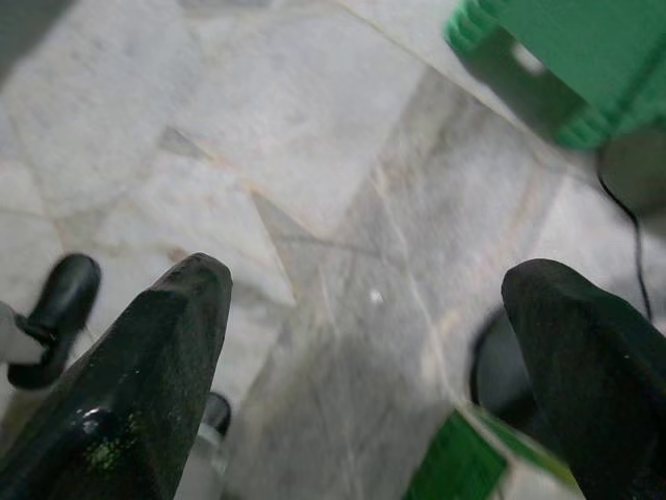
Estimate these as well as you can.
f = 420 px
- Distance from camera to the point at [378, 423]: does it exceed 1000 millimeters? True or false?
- false
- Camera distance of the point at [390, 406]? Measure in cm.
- Somewhere near 66.6 centimeters.
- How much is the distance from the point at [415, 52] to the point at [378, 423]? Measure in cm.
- Just about 63.1 centimeters.
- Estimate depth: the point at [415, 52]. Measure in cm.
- Depth: 75.0 centimeters.
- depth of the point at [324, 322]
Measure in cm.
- The point at [324, 322] sits about 66.3 centimeters away.
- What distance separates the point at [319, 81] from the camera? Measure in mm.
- 714 millimeters.
